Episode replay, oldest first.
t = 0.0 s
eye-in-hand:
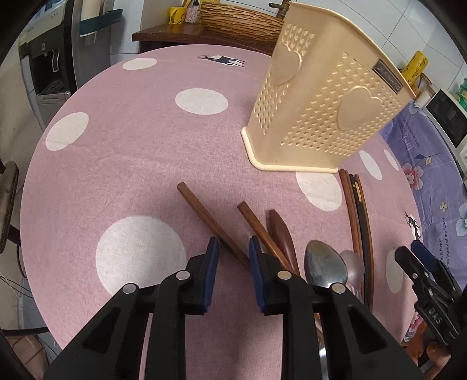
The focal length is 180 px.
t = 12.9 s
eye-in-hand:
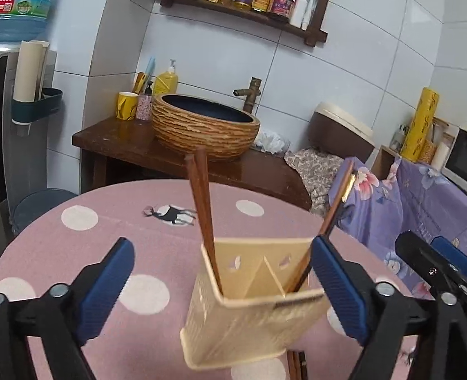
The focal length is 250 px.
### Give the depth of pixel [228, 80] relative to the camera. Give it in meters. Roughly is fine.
It's roughly 1.03 meters from the lens.

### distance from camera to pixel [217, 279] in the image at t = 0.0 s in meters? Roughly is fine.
Depth: 0.12 meters.

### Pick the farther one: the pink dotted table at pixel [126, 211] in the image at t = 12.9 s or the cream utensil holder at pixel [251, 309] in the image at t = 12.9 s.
The pink dotted table is more distant.

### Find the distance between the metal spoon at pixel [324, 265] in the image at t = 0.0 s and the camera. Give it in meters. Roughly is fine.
About 0.14 meters from the camera.

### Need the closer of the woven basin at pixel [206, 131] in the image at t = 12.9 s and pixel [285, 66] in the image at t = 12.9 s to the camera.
the woven basin at pixel [206, 131] in the image at t = 12.9 s

